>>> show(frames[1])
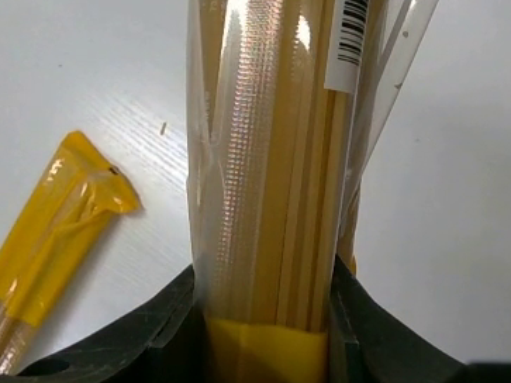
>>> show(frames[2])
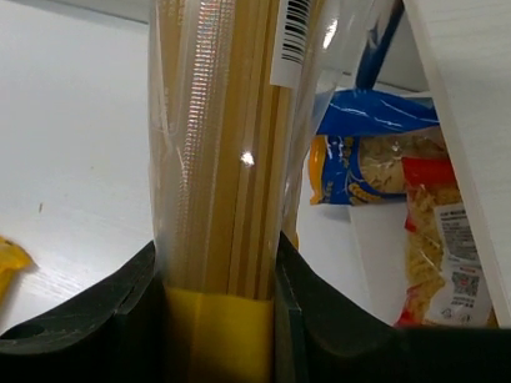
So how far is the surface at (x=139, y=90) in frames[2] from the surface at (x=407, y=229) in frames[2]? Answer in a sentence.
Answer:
The distance is about 399 mm.
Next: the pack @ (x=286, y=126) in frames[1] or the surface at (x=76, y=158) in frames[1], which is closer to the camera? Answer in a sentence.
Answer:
It looks like the pack @ (x=286, y=126) in frames[1] is nearer.
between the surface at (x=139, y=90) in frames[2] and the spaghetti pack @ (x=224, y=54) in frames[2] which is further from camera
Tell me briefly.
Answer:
The surface at (x=139, y=90) in frames[2], I'd say.
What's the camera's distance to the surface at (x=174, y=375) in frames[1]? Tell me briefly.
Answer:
Roughly 86 mm.
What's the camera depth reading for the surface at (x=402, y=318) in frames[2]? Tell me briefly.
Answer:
Maybe 475 mm.
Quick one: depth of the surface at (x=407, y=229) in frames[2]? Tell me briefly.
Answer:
Maybe 499 mm.
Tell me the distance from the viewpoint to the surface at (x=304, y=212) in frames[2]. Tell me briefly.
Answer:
Roughly 607 mm.
